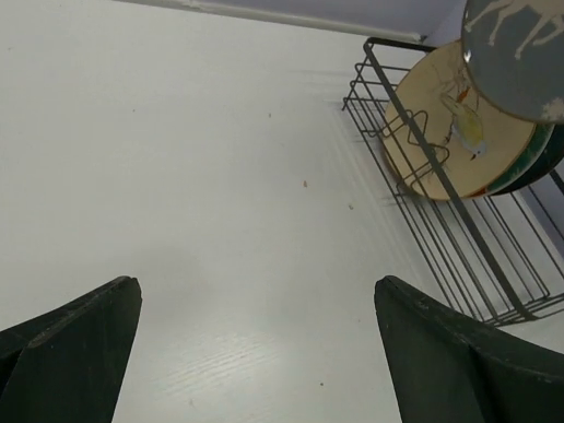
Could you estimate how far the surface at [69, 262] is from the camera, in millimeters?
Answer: 360 millimeters.
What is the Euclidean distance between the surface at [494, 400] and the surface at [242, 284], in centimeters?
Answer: 36.5 centimeters.
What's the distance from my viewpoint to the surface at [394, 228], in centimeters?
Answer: 56.7 centimeters.
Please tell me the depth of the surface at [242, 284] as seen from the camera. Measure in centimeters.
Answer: 42.4 centimeters.
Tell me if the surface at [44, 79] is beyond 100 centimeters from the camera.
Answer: No.
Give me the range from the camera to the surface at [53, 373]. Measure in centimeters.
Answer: 8.7 centimeters.
